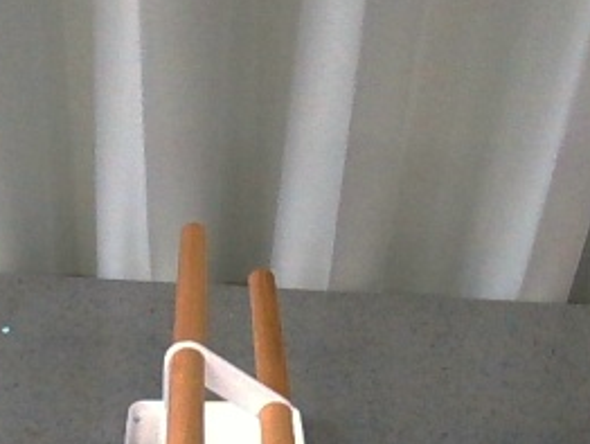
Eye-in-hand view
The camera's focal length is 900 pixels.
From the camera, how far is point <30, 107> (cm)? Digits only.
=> 67.0
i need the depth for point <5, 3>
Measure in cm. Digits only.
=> 62.7
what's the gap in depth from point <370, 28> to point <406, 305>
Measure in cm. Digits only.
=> 9.7
